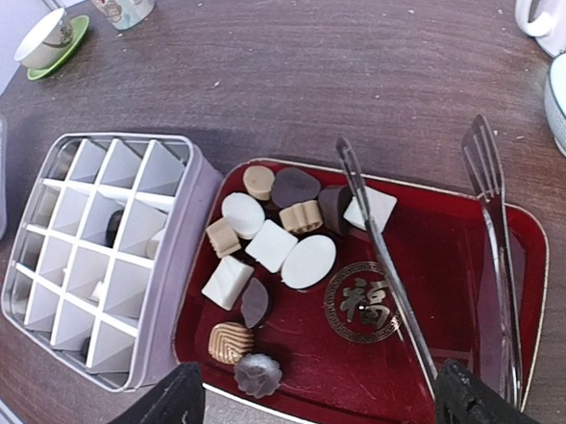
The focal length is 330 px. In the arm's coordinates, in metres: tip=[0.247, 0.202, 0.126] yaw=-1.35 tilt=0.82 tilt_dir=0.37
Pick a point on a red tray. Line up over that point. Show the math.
Red tray: at (351, 380)
Where the gripper would land: (345, 358)
Error right in the image ~ 0.004 m
Error up in the image ~ -0.015 m
Image right, in the arm's axes = (cos(yaw), sin(yaw)) = (cos(-1.35), sin(-1.35)) = (0.219, -0.976)
Image up, in the arm's axes = (-sin(yaw), cos(yaw)) = (0.976, 0.219)
Move = error right * image right + error up * image up = 0.004 * (0.219, -0.976) + (-0.015) * (0.976, 0.219) = (-0.014, -0.007) m
Goal = tip + move = (0.247, 0.202) + (-0.014, -0.007) = (0.233, 0.195) m
Distance to move = sqrt((-0.014)**2 + (-0.007)**2) = 0.016 m
Lined up before the move (within 0.02 m)? 0.016 < 0.02, so yes
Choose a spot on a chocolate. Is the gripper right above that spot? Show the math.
Chocolate: at (295, 187)
Where the gripper would land: (345, 358)
Error right in the image ~ -0.029 m
Error up in the image ~ 0.114 m
Image right, in the arm's axes = (cos(yaw), sin(yaw)) = (cos(-1.35), sin(-1.35)) = (0.219, -0.976)
Image up, in the arm's axes = (-sin(yaw), cos(yaw)) = (0.976, 0.219)
Move = error right * image right + error up * image up = -0.029 * (0.219, -0.976) + 0.114 * (0.976, 0.219) = (0.105, 0.053) m
Goal = tip + move = (0.247, 0.202) + (0.105, 0.053) = (0.352, 0.255) m
Distance to move = sqrt(0.105**2 + 0.053**2) = 0.118 m
Lined up (within 0.02 m)? 0.118 >= 0.02, so no
